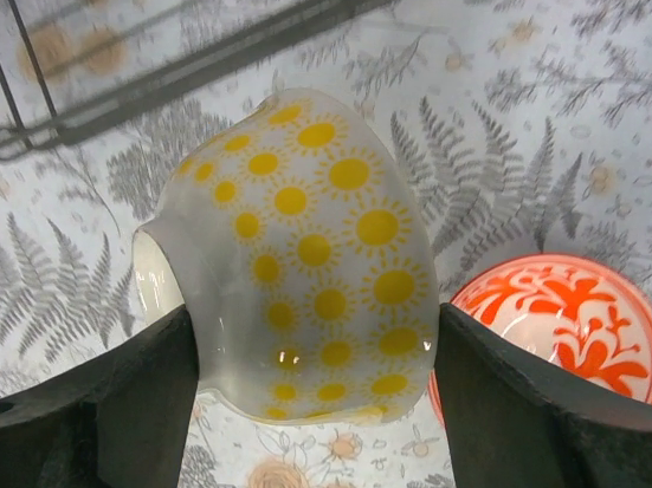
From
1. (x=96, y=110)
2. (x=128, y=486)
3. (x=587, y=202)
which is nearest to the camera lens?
(x=128, y=486)

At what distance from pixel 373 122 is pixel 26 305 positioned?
26.7 cm

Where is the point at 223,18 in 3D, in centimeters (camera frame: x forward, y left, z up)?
(32.1, 6.5, 14.1)

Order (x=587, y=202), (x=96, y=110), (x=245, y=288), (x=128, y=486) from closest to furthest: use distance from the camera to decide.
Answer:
(x=128, y=486) → (x=245, y=288) → (x=587, y=202) → (x=96, y=110)

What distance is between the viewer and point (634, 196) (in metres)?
0.293

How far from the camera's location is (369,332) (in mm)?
131

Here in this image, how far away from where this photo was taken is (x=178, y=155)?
12.98 inches

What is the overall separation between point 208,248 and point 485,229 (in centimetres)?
21.4

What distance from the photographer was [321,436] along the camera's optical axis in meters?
0.326

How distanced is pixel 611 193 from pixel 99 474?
301mm

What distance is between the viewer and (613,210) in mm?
295

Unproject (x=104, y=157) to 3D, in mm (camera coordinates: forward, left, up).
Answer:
(337, 147, 57)

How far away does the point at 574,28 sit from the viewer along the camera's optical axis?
0.293 meters

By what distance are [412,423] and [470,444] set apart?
8.52 inches

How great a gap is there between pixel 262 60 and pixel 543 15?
0.167 meters

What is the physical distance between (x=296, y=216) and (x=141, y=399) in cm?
5.6

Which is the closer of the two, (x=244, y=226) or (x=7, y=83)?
(x=244, y=226)

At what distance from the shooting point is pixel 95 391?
83mm

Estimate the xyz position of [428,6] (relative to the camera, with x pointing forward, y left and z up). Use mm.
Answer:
(304, -61, 140)

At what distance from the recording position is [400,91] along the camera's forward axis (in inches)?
12.15

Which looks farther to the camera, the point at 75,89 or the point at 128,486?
the point at 75,89

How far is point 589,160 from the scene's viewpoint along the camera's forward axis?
29.6 cm
